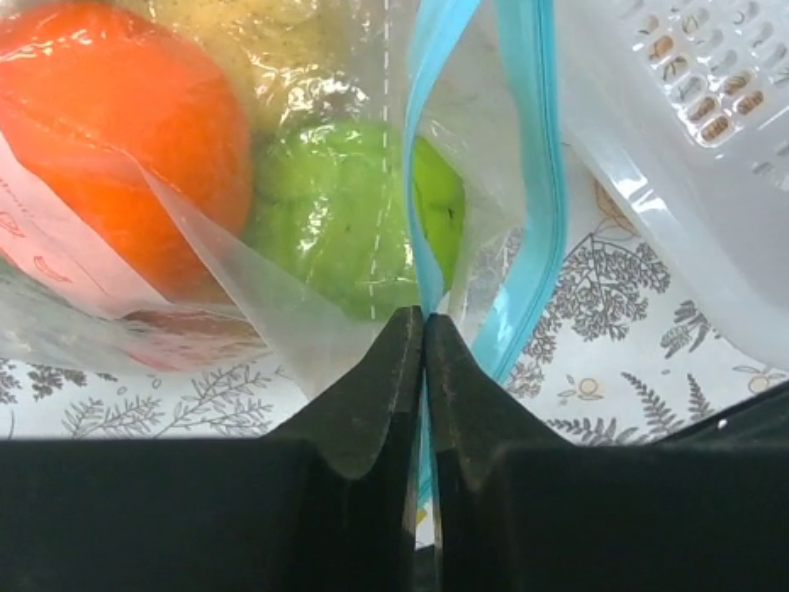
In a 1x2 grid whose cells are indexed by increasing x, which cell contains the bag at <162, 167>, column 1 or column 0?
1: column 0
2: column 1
1
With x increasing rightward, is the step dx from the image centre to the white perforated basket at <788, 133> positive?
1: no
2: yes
2
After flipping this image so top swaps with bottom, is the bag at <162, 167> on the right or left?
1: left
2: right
1
